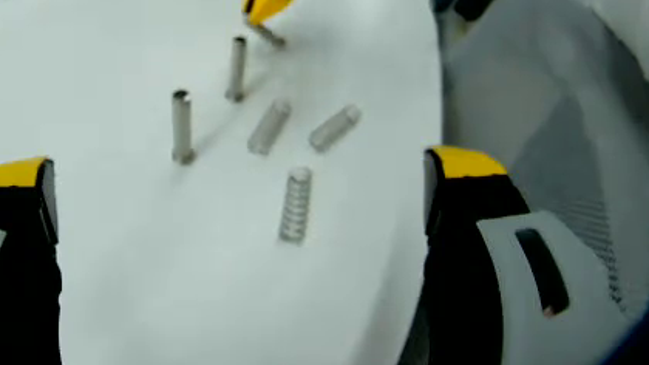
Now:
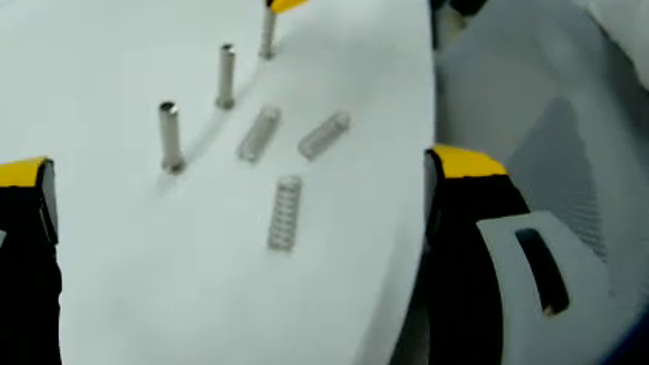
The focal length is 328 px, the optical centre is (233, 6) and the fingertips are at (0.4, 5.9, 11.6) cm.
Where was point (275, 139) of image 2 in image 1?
[286, 133]
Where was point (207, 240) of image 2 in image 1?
[218, 231]
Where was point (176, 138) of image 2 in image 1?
[188, 128]
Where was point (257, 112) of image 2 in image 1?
[268, 105]
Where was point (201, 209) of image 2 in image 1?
[212, 200]
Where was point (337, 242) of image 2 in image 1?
[348, 234]
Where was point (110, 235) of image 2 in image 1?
[118, 227]
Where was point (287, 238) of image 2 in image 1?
[298, 230]
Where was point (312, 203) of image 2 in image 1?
[323, 195]
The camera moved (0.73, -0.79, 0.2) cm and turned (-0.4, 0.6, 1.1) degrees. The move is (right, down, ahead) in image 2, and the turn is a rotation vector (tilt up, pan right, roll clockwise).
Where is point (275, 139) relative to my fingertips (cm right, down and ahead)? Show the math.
Same point in image 1: (286, 133)
Lens distortion: too large to triangulate
Depth by eye ≈ 24.2 cm
Right of the camera ≈ 3.3 cm
Down from the camera ≈ 10.5 cm
From the fingertips = (right, down, depth) - fingertips = (3.3, 10.5, 24.2) - (0.4, 5.9, 11.6) = (2.9, 4.6, 12.6) cm
Between the fingers? no
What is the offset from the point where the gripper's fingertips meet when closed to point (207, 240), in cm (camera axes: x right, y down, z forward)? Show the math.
Same point in image 1: (218, 231)
Lens distortion: too large to triangulate
Depth by eye ≈ 15.9 cm
Right of the camera ≈ -1.5 cm
Down from the camera ≈ 13.9 cm
From the fingertips = (right, down, depth) - fingertips = (-1.5, 13.9, 15.9) - (0.4, 5.9, 11.6) = (-1.9, 8.0, 4.3) cm
Between the fingers? no
